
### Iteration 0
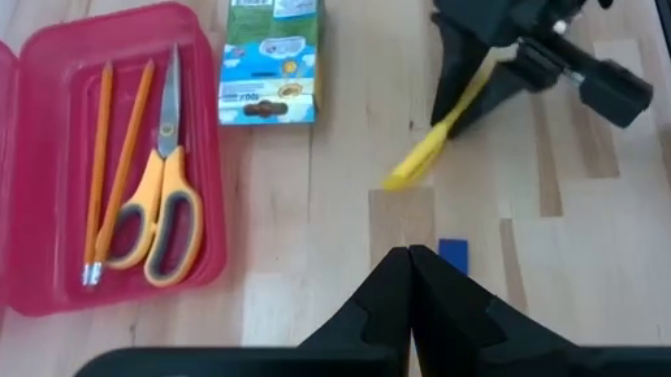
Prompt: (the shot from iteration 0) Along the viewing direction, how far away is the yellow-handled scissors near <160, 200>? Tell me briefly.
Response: That's 0.318 m.

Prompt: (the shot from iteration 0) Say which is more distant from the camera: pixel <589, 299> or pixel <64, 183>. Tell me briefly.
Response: The more distant is pixel <64, 183>.


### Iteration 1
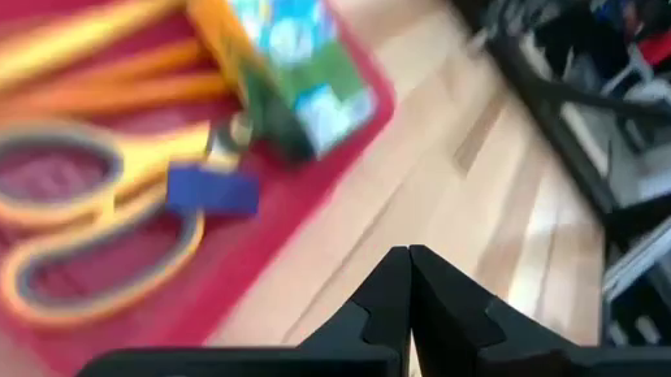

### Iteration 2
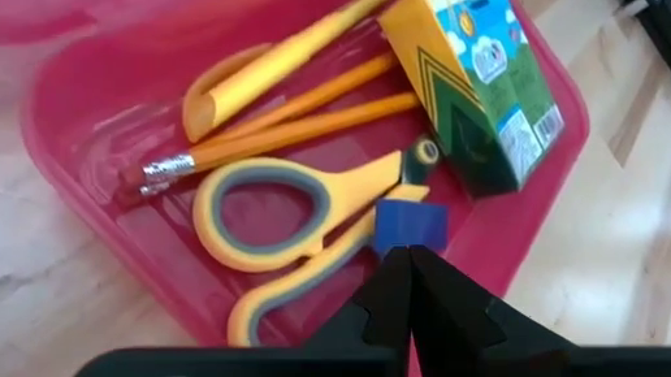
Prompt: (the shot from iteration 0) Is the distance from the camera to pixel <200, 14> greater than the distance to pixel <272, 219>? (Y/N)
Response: Y.

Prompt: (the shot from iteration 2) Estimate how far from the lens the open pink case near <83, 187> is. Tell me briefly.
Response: Roughly 0.128 m.

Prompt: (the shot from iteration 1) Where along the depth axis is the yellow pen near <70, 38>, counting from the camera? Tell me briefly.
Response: About 0.179 m.

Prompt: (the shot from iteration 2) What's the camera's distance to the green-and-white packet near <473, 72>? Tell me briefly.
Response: Close to 0.175 m.

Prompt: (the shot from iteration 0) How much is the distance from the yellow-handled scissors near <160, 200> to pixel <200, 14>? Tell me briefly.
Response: About 0.169 m.

